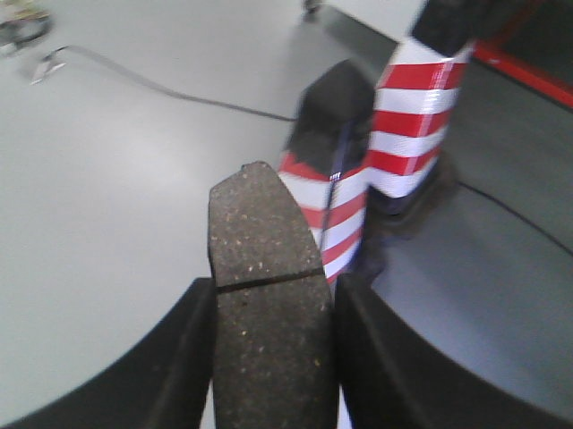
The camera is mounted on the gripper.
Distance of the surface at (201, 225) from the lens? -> 1237 mm
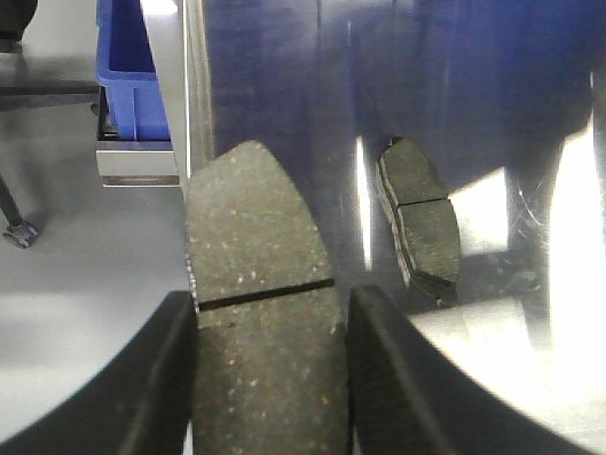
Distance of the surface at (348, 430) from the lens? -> 117 mm
